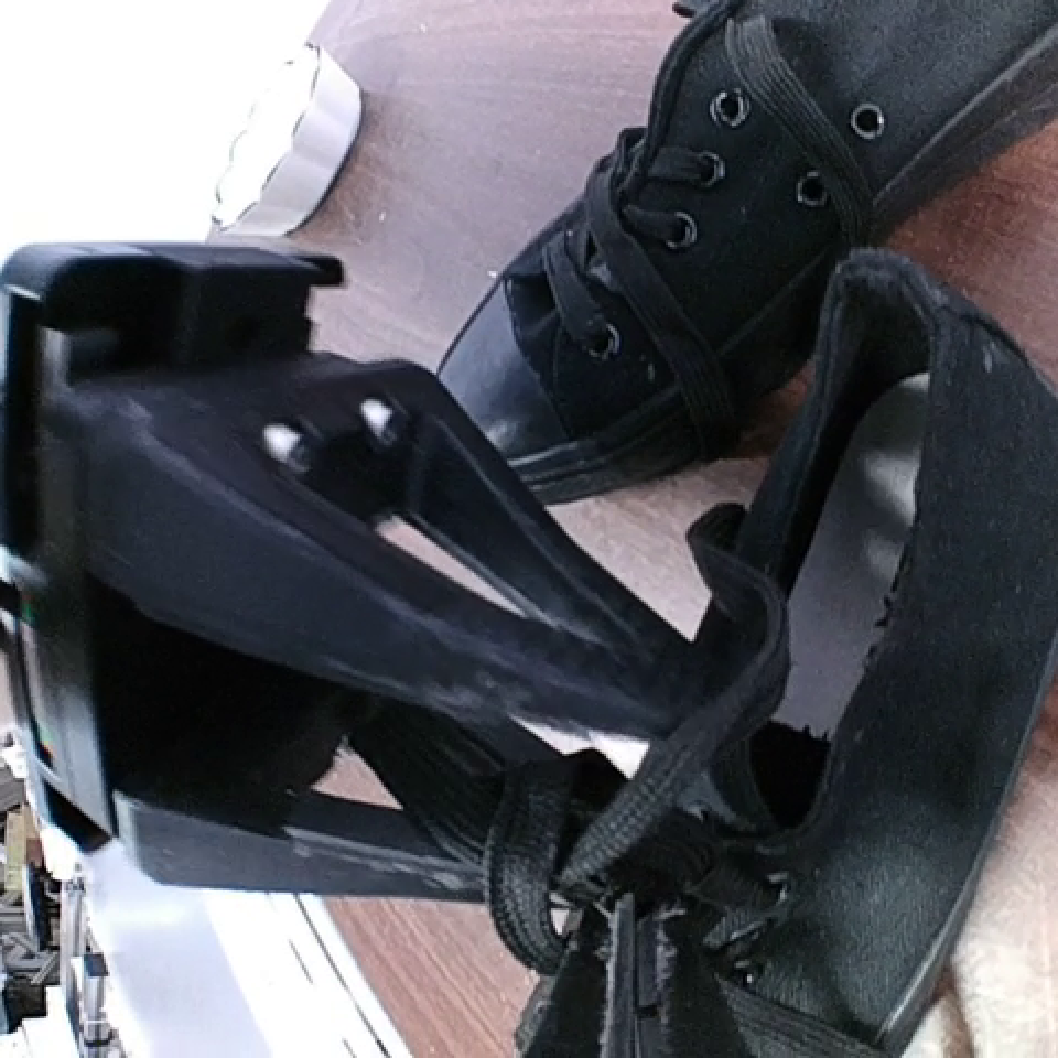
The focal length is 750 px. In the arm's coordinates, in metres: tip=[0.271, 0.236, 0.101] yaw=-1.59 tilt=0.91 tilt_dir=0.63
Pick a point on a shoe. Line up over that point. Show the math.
Shoe: at (840, 915)
Going straight down, the gripper lands at: (635, 924)
Offset right in the image: about 0.007 m
Offset up in the image: about -0.011 m
Image right, in the arm's axes = (cos(yaw), sin(yaw)) = (cos(-1.59), sin(-1.59)) = (-0.019, -1.000)
Image up, in the arm's axes = (-sin(yaw), cos(yaw)) = (1.000, -0.019)
Move = offset right * image right + offset up * image up = 0.007 * (-0.019, -1.000) + (-0.011) * (1.000, -0.019) = (-0.011, -0.007) m
Goal = tip + move = (0.271, 0.236) + (-0.011, -0.007) = (0.260, 0.229) m
Length of the move = sqrt((-0.011)^2 + (-0.007)^2) = 0.013 m
Lined up before the move (within 0.02 m)? 0.013 < 0.02, so yes
